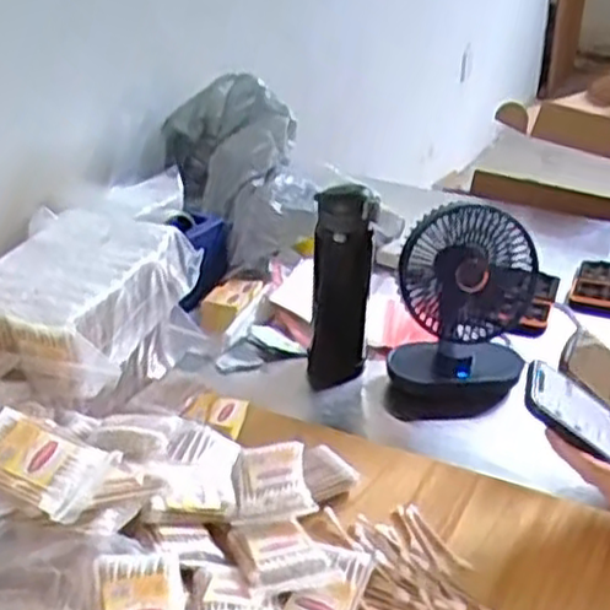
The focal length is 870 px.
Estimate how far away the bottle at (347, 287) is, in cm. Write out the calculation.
Edge pixels: (347, 183), (336, 386)
True size: about 22.7 cm
Apparent size = sqrt((347 - 336)^2 + (386 - 183)^2) = 203 px
Distance from the camera = focal length * true size / apparent size = 870 * 22.7 / 203 = 97.3 cm
